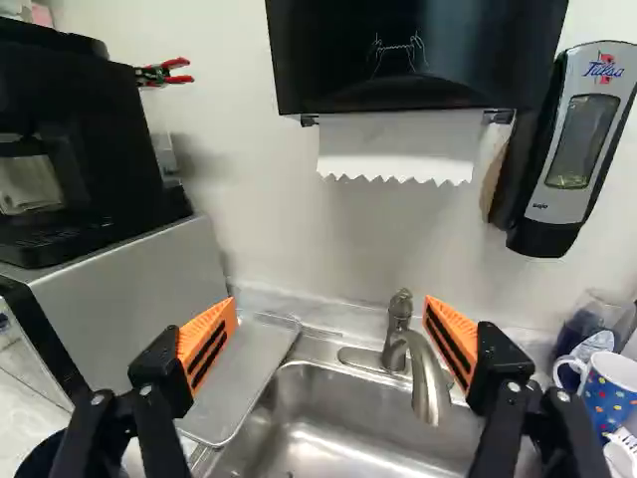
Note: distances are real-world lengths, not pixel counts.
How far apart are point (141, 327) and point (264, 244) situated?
1.046 ft

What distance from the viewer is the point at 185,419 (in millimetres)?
445

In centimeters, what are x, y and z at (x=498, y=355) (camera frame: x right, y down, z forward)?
(8.3, 5.0, 11.5)

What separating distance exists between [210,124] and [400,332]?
2.058ft

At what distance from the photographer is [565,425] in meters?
0.087

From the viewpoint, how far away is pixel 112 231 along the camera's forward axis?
1.329 ft

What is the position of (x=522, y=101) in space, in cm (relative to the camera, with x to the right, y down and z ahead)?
(19.8, -15.4, 23.7)

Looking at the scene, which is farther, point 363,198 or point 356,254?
point 356,254

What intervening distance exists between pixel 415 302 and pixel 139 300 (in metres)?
0.594

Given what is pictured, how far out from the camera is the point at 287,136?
0.518m

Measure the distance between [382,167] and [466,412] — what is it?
504 millimetres

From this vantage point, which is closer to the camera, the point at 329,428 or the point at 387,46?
the point at 387,46

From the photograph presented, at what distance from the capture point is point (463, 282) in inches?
21.01

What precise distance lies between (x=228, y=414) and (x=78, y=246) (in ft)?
1.287

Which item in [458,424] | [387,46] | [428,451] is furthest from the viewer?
[428,451]

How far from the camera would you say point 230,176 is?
1.964ft

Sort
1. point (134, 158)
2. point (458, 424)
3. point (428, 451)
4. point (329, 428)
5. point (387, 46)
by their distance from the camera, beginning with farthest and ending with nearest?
point (329, 428), point (428, 451), point (458, 424), point (134, 158), point (387, 46)

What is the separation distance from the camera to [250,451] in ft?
1.534

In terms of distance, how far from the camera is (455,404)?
47.3cm

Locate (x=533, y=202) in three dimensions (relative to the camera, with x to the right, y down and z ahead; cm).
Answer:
(32.2, -7.6, 36.7)

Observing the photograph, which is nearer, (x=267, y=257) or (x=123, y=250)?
(x=123, y=250)

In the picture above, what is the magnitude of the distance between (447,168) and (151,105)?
65.9cm

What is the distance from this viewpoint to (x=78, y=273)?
34.8cm
